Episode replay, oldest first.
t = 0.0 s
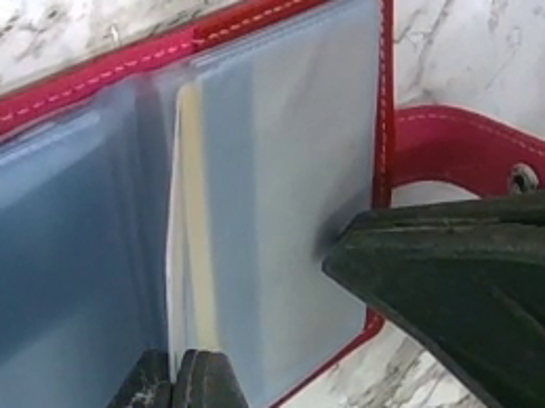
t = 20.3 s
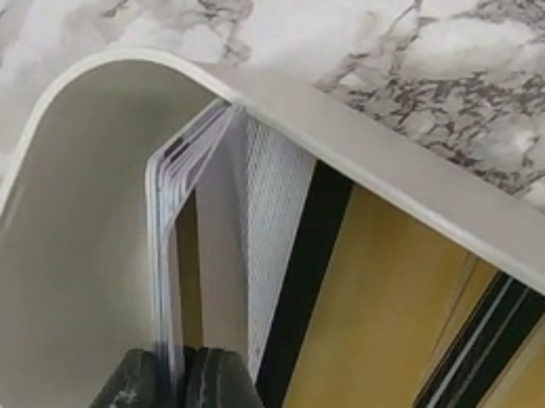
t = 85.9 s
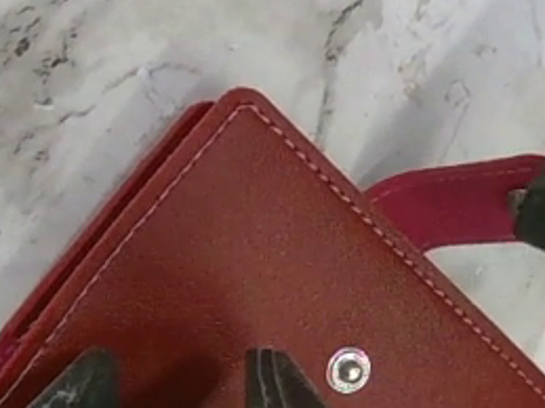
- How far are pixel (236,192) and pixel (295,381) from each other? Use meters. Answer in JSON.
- {"result_m": 0.042}
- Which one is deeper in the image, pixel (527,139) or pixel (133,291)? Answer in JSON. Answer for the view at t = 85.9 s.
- {"result": "pixel (527,139)"}
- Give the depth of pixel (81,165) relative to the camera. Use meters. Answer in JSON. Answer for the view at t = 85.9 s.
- {"result_m": 0.162}
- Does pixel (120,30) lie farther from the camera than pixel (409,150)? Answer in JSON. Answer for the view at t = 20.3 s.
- {"result": true}
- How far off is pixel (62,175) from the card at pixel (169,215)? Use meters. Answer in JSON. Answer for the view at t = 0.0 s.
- {"result_m": 0.026}
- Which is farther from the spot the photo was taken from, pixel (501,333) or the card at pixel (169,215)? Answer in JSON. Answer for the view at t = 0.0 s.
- {"result": "pixel (501,333)"}
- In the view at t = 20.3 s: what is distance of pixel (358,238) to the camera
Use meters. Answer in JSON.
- {"result_m": 0.245}
